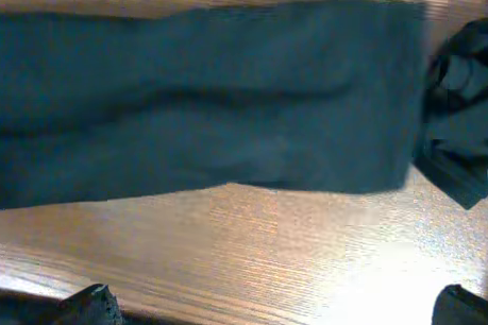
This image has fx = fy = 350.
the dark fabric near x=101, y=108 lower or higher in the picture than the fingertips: higher
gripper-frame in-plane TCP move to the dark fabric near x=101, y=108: 0.140 metres left and 0.007 metres up
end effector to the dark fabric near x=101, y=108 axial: 0.200 metres
